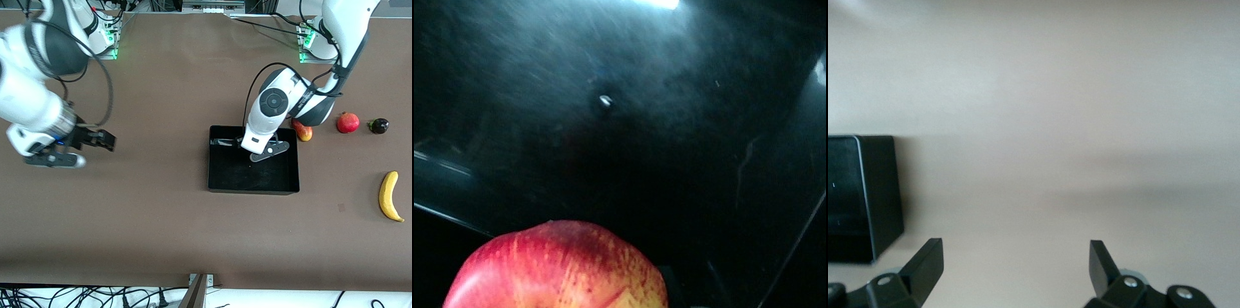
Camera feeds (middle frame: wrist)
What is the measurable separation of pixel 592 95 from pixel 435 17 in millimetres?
103

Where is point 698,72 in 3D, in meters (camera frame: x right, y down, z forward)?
(0.046, -0.048, 0.230)

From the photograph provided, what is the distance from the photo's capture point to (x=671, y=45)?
22.5cm

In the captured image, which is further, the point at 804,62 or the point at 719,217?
the point at 719,217

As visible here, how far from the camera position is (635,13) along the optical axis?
0.22 m

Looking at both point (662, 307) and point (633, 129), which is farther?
point (633, 129)

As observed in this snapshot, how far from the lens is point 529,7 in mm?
216

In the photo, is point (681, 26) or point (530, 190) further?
point (530, 190)

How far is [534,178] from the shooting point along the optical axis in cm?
24.3

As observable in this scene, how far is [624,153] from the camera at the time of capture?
24.1 cm

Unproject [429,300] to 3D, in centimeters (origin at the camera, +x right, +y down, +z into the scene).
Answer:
(-9.5, 7.3, 18.9)

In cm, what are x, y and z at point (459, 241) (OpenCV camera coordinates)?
(-10.0, 5.4, 23.5)

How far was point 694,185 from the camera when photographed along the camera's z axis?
0.25 metres

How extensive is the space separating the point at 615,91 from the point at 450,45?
10.2 cm

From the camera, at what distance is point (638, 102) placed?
234mm

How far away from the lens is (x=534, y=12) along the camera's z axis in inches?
8.55

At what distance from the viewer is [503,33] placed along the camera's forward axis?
220 millimetres

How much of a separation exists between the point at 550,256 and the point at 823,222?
195mm

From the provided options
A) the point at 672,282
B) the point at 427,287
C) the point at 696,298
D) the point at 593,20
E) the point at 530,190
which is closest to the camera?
the point at 672,282

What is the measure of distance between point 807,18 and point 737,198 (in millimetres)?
114

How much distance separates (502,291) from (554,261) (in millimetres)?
17

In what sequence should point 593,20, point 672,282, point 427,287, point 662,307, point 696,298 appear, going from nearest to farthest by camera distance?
point 662,307, point 672,282, point 427,287, point 593,20, point 696,298
